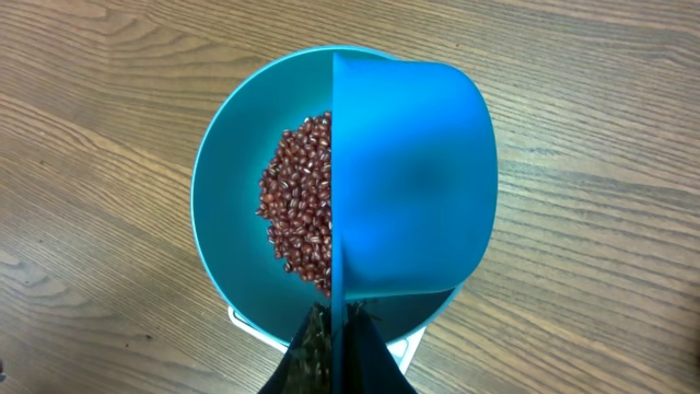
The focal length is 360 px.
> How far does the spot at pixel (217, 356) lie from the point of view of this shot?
I'd say 12.5 in.
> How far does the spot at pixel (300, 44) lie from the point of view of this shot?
I'd say 12.0 in.
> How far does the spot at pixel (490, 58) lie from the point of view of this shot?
I'd say 10.5 in.
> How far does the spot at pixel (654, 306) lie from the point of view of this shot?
I'd say 9.4 in.
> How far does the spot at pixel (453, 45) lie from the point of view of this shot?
I'd say 10.8 in.
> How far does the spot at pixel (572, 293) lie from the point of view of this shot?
I'd say 9.9 in.
